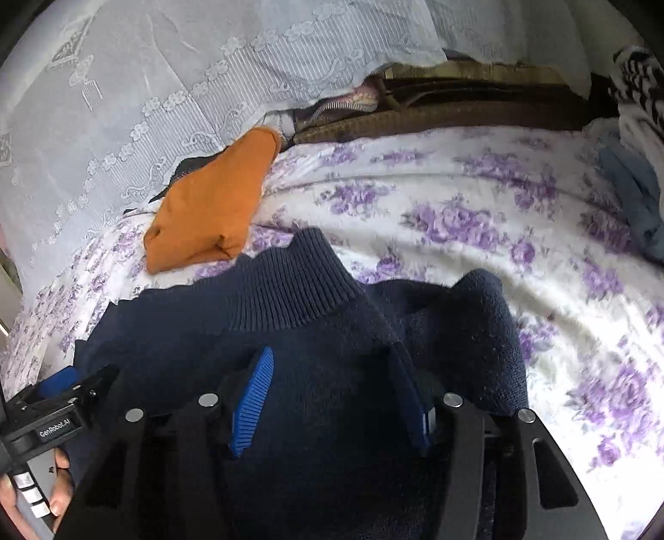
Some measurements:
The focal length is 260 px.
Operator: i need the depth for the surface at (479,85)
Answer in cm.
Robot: about 34.6 cm
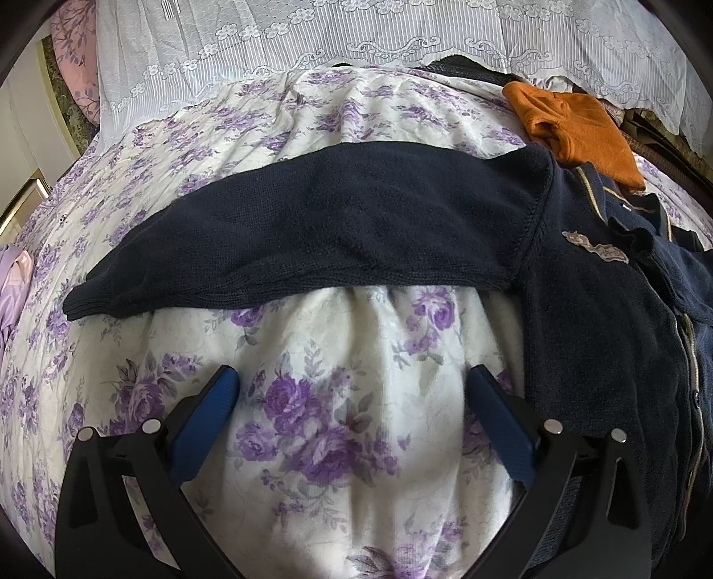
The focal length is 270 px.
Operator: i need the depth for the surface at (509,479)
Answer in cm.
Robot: about 7.3 cm
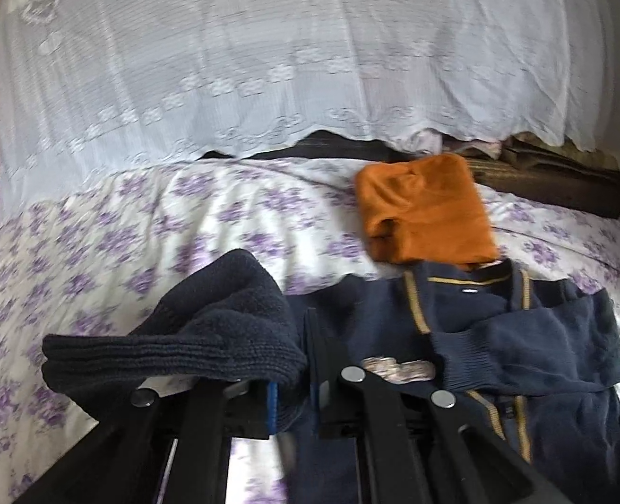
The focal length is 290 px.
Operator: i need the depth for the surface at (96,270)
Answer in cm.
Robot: about 30.0 cm
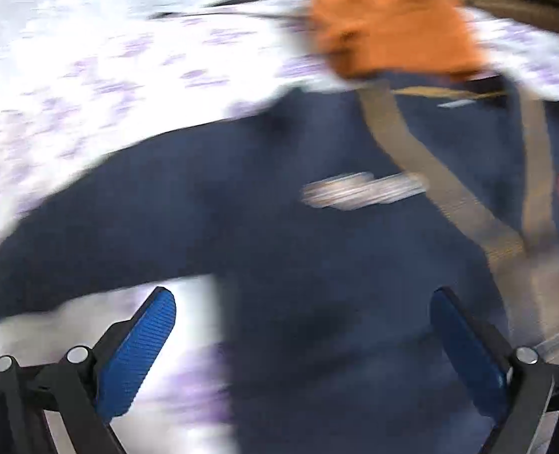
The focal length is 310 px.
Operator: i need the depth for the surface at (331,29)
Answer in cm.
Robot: about 26.1 cm
